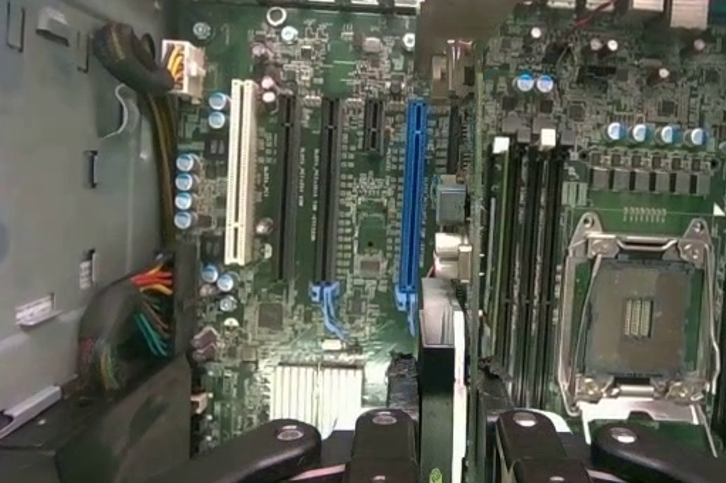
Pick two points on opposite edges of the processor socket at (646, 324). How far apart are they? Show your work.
Physical size ≈ 7.9 cm
Endpoints: (560, 324), (713, 324)
Size in pixels = 713 − 560 = 153 px
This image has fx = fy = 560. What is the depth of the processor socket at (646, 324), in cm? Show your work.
Depth = focal length × physical size ÷ size in pixels = 560 × 7.9 ÷ 153 = 28.9 cm
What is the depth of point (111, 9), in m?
0.218
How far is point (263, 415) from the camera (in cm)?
27.7
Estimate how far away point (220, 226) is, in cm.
27.1
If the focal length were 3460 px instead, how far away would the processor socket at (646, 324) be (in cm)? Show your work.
Depth = focal length × physical size ÷ size in pixels = 3460 × 7.9 ÷ 153 = 178.7 cm
